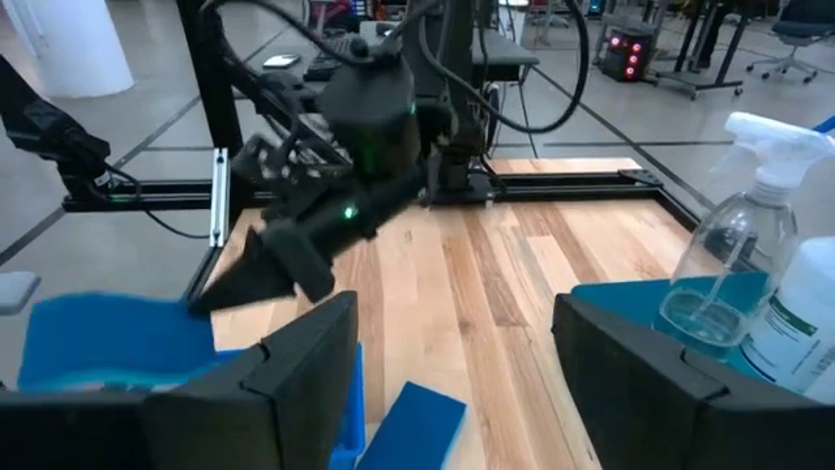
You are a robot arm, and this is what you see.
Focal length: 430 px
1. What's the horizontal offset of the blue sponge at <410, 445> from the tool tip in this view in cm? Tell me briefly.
Close to 1.7 cm left.
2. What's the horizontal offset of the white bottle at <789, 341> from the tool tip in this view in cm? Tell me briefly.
Close to 32.3 cm right.
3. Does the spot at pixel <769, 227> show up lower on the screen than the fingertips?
No.
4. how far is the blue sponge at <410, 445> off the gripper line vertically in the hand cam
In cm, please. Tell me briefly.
24.7 cm down relative to the gripper axis.
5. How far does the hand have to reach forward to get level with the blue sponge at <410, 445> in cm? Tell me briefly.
18.7 cm.
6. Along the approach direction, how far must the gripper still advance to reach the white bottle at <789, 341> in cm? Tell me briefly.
22.6 cm along the approach axis.
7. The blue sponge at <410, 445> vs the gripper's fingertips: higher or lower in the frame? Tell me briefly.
In the frame, the blue sponge at <410, 445> appears lower than the gripper's fingertips.
